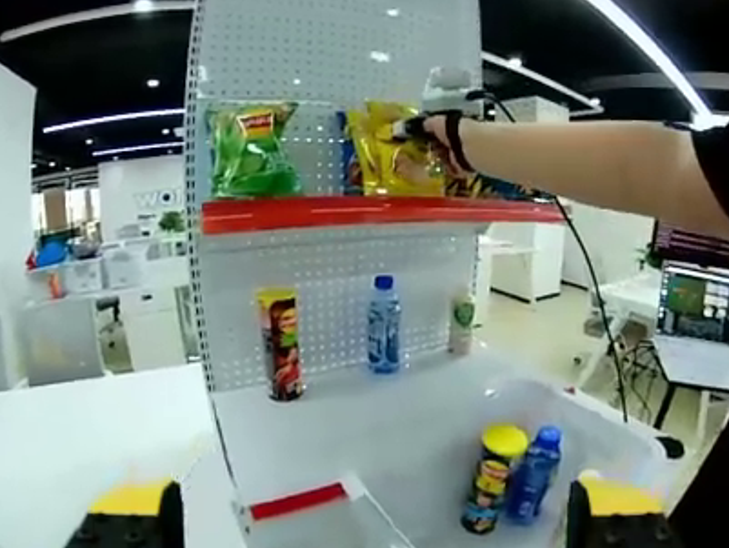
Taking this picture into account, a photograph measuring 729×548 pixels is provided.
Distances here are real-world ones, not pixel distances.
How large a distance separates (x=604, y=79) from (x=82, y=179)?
7.967m

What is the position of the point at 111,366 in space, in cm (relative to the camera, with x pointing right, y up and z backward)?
(-214.7, -73.6, -265.8)

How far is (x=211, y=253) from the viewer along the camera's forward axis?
27.59 inches

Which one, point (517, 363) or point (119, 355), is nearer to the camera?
point (517, 363)

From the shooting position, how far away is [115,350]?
9.764 feet

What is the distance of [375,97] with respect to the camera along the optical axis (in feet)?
2.570

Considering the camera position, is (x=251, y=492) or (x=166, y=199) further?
(x=166, y=199)

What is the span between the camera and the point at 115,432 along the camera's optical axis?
774 millimetres

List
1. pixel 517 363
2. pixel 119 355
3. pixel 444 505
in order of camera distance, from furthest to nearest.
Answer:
pixel 119 355 → pixel 517 363 → pixel 444 505

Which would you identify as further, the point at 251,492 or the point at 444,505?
the point at 444,505

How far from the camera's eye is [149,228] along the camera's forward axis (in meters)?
5.783

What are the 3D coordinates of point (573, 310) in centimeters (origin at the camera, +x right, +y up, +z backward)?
(256.0, -40.9, -418.8)

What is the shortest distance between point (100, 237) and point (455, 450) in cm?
678.0

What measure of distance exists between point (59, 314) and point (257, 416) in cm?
144.5

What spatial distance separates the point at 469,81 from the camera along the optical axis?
47.6 centimetres

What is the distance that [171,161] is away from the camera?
5.791 metres

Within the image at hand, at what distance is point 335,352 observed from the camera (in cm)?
86.4

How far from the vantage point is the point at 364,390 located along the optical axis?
0.743 m

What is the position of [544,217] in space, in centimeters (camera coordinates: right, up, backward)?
(33.7, 11.1, -66.1)

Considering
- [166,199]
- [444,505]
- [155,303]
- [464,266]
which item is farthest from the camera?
[166,199]

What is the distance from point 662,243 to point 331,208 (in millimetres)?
853

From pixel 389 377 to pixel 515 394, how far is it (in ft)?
0.924

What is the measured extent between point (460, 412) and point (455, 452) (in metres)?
0.069
